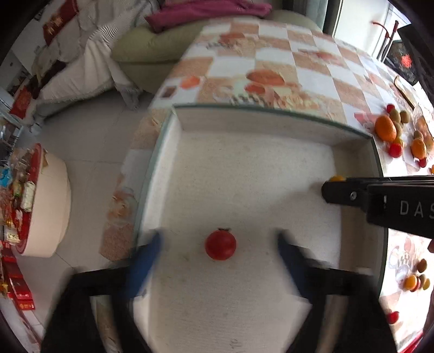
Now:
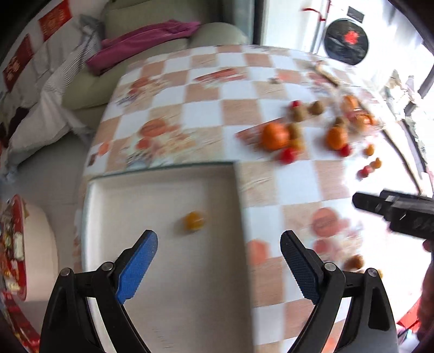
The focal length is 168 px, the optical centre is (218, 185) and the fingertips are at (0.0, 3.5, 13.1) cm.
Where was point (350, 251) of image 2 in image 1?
[419, 255]
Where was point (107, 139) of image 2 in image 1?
[195, 74]
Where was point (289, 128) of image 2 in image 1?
[395, 125]
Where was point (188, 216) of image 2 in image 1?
[326, 181]
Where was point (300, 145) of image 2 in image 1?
[401, 145]
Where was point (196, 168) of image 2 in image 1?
[333, 131]
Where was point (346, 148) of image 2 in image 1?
[424, 160]
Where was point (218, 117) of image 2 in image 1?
[335, 92]
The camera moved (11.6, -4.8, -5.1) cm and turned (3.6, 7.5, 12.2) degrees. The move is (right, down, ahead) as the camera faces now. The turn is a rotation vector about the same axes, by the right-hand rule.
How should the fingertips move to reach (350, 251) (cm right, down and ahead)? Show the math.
Match in image 1: (419, 255)
Lens distortion: too large to triangulate
Estimated depth ≈ 17.0 cm
Right of the camera ≈ 18.8 cm
Down from the camera ≈ 9.5 cm
Offset = (right, down, depth) − fingertips = (18.8, 9.5, 17.0) − (0.0, 3.5, 13.1) = (18.8, 6.0, 3.9) cm
Is that point where the fingertips would close? no
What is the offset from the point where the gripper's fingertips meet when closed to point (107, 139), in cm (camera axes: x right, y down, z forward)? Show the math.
Match in image 1: (195, 74)
Lens distortion: too large to triangulate
Estimated depth ≈ 25.5 cm
Right of the camera ≈ -20.8 cm
Down from the camera ≈ -8.5 cm
Offset = (right, down, depth) − fingertips = (-20.8, -8.5, 25.5) − (0.0, 3.5, 13.1) = (-20.8, -12.0, 12.4) cm
Is that point where the fingertips would close? no
